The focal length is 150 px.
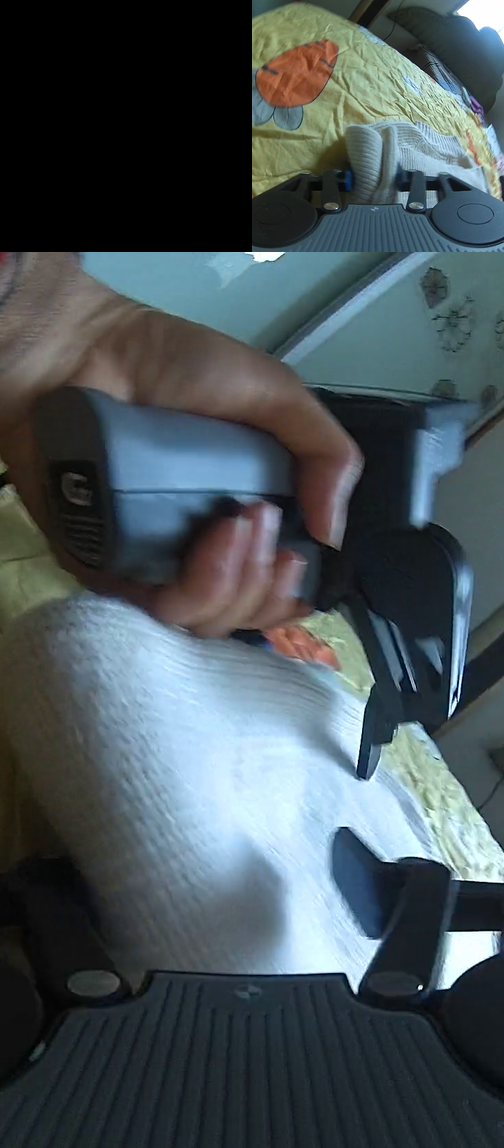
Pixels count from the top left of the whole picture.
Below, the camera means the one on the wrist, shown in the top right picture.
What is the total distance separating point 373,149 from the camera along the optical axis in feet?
0.394

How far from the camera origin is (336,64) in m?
0.226

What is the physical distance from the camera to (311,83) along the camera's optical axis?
172mm

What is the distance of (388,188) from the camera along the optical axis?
0.107 meters

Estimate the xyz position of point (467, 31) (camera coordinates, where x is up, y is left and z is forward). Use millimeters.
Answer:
(918, -874, 981)

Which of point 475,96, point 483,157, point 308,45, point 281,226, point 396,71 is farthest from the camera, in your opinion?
point 475,96

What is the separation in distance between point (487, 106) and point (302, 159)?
8.683ft

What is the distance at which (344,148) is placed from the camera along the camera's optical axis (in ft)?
0.535

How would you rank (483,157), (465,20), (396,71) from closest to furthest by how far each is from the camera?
(396,71) → (483,157) → (465,20)

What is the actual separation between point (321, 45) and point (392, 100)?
175mm

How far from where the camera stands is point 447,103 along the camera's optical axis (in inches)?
20.96

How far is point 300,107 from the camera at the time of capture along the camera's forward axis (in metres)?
0.148

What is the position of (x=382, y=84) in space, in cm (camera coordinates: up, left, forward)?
(8.1, -0.9, 27.8)

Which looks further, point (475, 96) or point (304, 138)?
point (475, 96)

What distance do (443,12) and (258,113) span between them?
1414mm

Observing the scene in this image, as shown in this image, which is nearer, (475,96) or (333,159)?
(333,159)

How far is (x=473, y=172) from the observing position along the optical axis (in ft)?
1.024

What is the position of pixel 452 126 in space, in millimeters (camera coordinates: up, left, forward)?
(0, -251, 441)

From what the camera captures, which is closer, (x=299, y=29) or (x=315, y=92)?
(x=315, y=92)

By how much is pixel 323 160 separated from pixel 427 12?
1329 mm

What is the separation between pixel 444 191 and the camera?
0.070 m

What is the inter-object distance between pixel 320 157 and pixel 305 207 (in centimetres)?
8.7

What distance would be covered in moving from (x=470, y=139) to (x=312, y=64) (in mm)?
623
